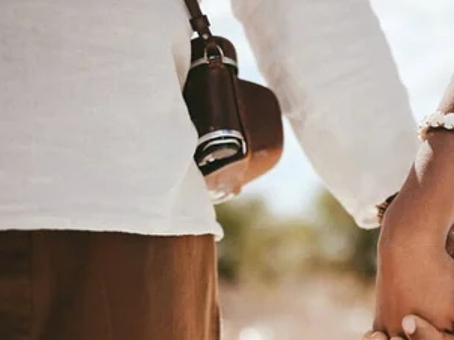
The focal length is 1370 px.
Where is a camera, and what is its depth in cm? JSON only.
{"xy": [230, 119], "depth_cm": 112.4}
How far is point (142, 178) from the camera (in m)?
1.041
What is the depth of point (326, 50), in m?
1.207
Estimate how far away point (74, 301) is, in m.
1.039
